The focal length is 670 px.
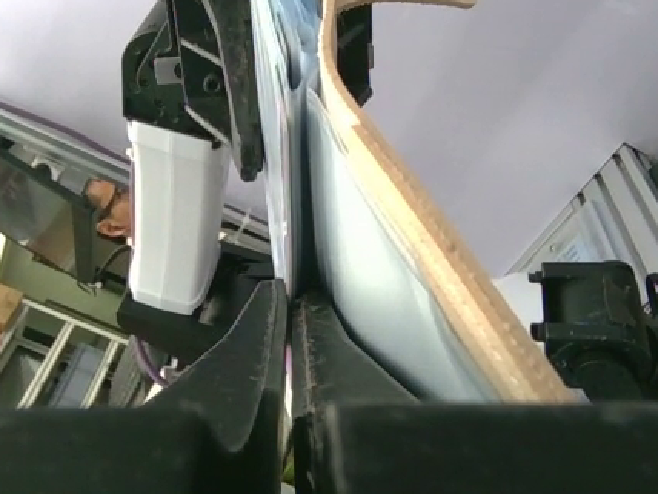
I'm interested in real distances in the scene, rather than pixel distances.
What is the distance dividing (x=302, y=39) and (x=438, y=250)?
5.6 centimetres

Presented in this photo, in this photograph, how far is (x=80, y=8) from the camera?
0.671 metres

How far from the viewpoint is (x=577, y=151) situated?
746 mm

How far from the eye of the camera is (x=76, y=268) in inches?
32.55

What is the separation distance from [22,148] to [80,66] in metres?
0.131

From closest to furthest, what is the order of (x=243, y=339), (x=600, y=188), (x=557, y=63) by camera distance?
(x=243, y=339) < (x=557, y=63) < (x=600, y=188)

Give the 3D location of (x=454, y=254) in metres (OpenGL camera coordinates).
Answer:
(0.018, -0.001, -0.097)

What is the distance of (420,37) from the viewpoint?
26.59 inches

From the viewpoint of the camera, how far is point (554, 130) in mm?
731

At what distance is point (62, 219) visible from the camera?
2.276 feet

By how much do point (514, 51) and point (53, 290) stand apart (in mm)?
4165

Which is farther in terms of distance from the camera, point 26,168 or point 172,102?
point 26,168

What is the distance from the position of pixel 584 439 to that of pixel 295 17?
0.113 m

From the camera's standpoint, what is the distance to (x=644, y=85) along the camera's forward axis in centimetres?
69.0

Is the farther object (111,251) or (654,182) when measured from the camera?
(111,251)

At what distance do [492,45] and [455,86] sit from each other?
5.7 centimetres

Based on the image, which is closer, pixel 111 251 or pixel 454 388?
pixel 454 388

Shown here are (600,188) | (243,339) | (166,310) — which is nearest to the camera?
(243,339)

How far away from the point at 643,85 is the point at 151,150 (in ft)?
1.763

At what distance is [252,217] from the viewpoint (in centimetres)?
76.0

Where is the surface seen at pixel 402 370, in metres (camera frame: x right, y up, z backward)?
(0.012, -0.020, -0.111)

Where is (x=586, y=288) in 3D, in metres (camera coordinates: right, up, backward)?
(0.176, -0.028, -0.464)

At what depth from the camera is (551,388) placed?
3.31 inches
